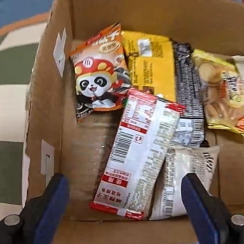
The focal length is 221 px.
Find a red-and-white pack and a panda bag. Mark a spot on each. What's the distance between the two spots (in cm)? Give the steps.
Red-and-white pack: at (140, 151), depth ~ 21.9 cm
Panda bag: at (100, 75), depth ~ 23.5 cm
Difference in the image plane ~ 8.9 cm
Depth difference = 23.5 - 21.9 = 1.6 cm
Straight-line distance = sqrt(difference in the image plane**2 + depth difference**2) = sqrt(8.9**2 + 1.6**2) = 9.0 cm
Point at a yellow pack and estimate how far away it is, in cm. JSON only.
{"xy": [153, 62], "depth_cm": 24.1}
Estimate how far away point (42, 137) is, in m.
0.174
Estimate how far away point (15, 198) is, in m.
0.217
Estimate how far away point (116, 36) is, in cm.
24.1
